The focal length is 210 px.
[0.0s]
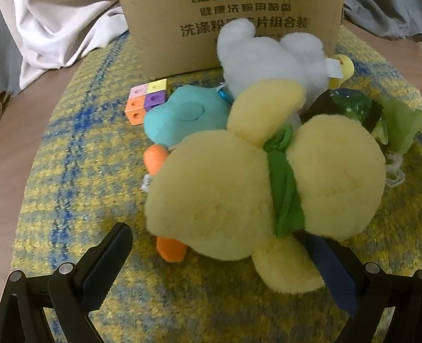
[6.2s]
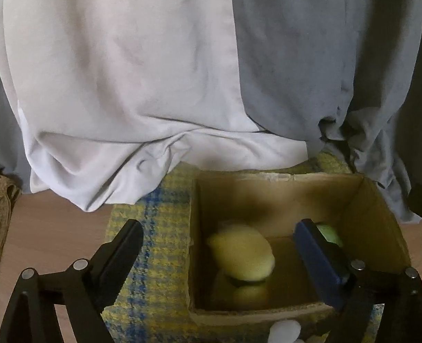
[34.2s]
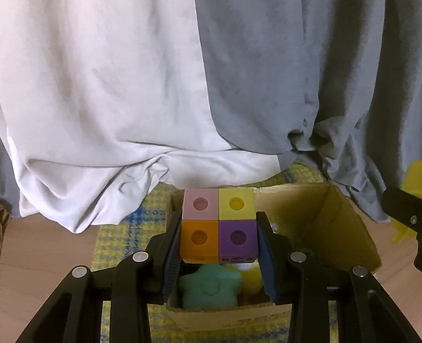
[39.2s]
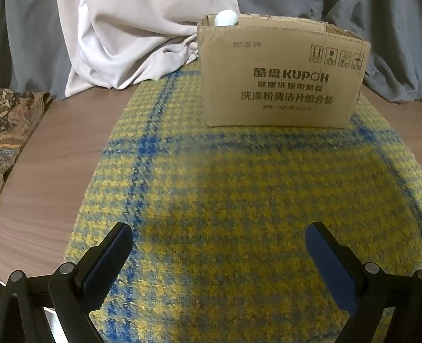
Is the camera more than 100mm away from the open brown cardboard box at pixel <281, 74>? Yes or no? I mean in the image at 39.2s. Yes
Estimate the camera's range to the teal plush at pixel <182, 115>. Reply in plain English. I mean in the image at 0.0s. Somewhere near 155mm.
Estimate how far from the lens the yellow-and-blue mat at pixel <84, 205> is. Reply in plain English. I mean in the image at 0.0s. Close to 155mm.
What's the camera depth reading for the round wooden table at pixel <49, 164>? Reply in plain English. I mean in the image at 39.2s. Approximately 308mm.
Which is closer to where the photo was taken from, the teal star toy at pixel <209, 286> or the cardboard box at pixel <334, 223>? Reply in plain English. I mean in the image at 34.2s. the teal star toy
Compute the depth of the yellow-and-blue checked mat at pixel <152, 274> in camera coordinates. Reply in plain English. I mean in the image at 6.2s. The depth is 293mm.
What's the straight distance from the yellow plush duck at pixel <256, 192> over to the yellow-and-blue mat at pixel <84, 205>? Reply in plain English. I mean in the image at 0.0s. My estimate is 145mm.
